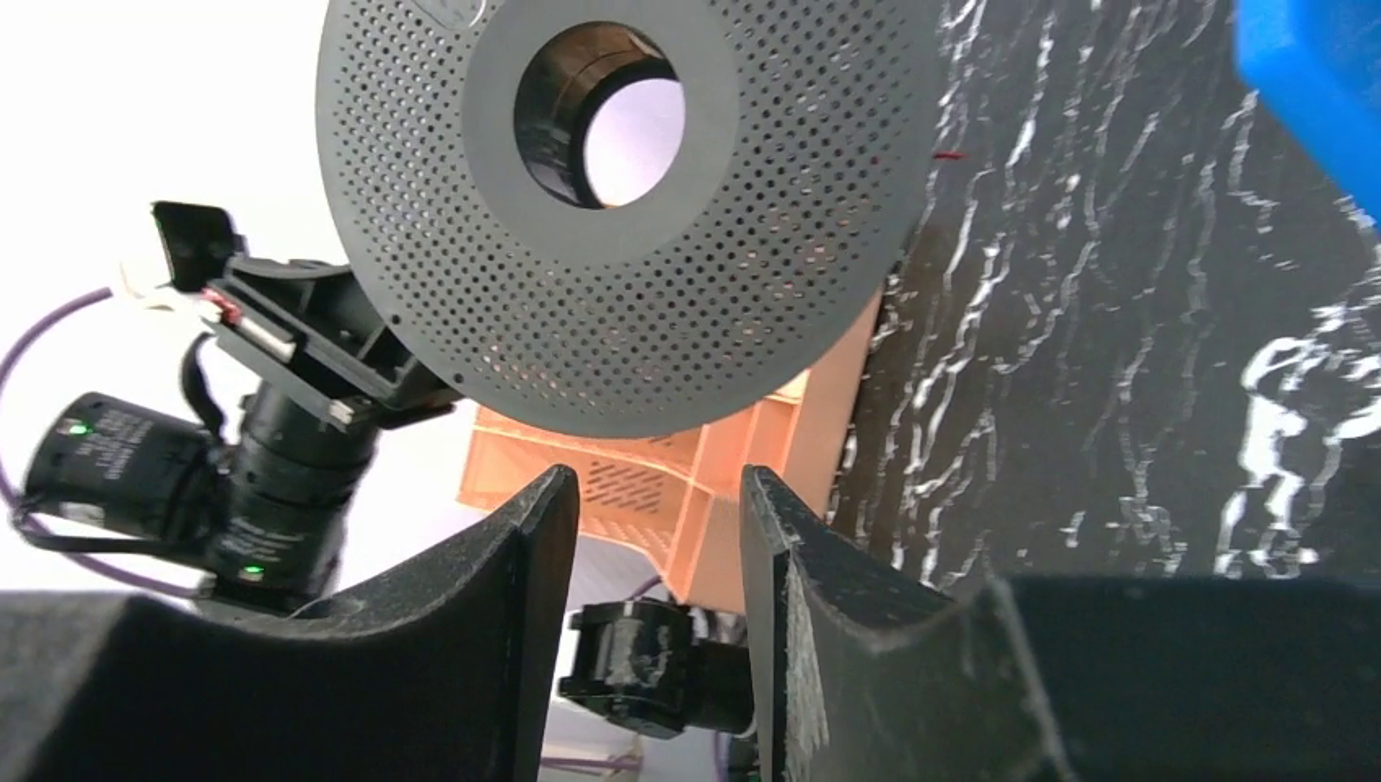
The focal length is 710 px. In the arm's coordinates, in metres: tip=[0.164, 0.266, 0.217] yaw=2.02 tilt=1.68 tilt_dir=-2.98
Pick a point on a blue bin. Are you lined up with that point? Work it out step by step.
Blue bin: pixel (1306, 39)
Where the gripper would land if lowered vertically: (1368, 683)
Error right in the image ≈ 0.122 m (measured in the arm's xy plane; from this camera angle, the point appears left of the landing spot)
Error up in the image ≈ 0.039 m
Image right, in the arm's axes = (cos(yaw), sin(yaw)) = (cos(2.02), sin(2.02)) = (-0.434, 0.901)
Image up, in the arm's axes = (-sin(yaw), cos(yaw)) = (-0.901, -0.434)
Move = error right × image right + error up × image up = 0.122 × (-0.434, 0.901) + 0.039 × (-0.901, -0.434) = (-0.088, 0.093) m
New position = tip + move = (0.164, 0.266) + (-0.088, 0.093) = (0.076, 0.359) m
Length of the move = √((-0.088)² + 0.093²) = 0.128 m
Lined up (within 0.02 m)? 0.128 ≥ 0.02, so no
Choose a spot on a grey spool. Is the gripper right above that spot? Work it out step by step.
Grey spool: pixel (616, 321)
Where the gripper would land if lowered vertically: (1368, 683)
Error right in the image ≈ -0.006 m
Error up in the image ≈ 0.080 m
Image right, in the arm's axes = (cos(yaw), sin(yaw)) = (cos(2.02), sin(2.02)) = (-0.434, 0.901)
Image up, in the arm's axes = (-sin(yaw), cos(yaw)) = (-0.901, -0.434)
Move = error right × image right + error up × image up = -0.006 × (-0.434, 0.901) + 0.080 × (-0.901, -0.434) = (-0.069, -0.040) m
New position = tip + move = (0.164, 0.266) + (-0.069, -0.040) = (0.095, 0.226) m
Length of the move = √((-0.069)² + (-0.040)²) = 0.080 m
Lined up (within 0.02 m)? 0.080 ≥ 0.02, so no
